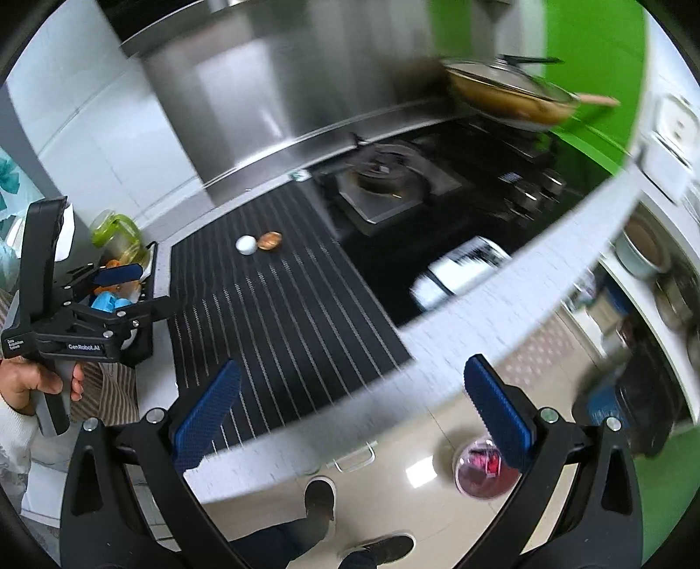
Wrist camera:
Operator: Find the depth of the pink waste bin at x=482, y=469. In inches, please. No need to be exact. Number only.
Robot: 26
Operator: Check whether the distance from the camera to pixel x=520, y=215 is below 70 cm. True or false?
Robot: true
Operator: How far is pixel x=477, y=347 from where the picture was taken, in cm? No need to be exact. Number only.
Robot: 28
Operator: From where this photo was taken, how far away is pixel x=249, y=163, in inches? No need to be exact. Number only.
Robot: 20
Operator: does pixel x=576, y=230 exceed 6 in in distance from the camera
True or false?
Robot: true
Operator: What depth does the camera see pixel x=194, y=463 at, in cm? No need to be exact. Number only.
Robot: 6
